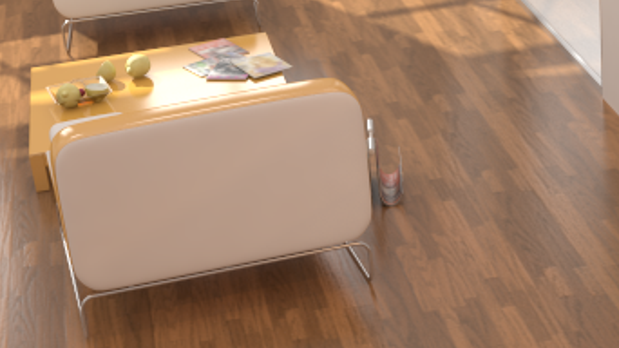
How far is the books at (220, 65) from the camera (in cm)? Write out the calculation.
Endpoints: (184, 69), (245, 69)
Physical size ≈ 24.5 cm
Size in pixels = 245 - 184 = 61 px
Focal length ≈ 1610 px
Depth = focal length · physical size / size in pixels = 1610 · 24.5 / 61 = 646.6 cm
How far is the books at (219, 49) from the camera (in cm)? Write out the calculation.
Endpoints: (192, 53), (246, 48)
Physical size ≈ 22.2 cm
Size in pixels = √((246 - 192)² + (53 - 48)²) = 54 px
Depth = focal length · physical size / size in pixels = 1610 · 22.2 / 54 = 661.9 cm
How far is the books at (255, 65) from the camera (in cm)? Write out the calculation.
Endpoints: (228, 58), (290, 65)
Physical size ≈ 24.8 cm
Size in pixels = √((290 - 228)² + (65 - 58)²) = 62 px
Depth = focal length · physical size / size in pixels = 1610 · 24.8 / 62 = 644.0 cm
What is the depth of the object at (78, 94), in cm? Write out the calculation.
Endpoints: (52, 98), (109, 85)
Physical size ≈ 23.0 cm
Size in pixels = √((109 - 52)² + (98 - 85)²) = 58 px
Depth = focal length · physical size / size in pixels = 1610 · 23.0 / 58 = 638.4 cm
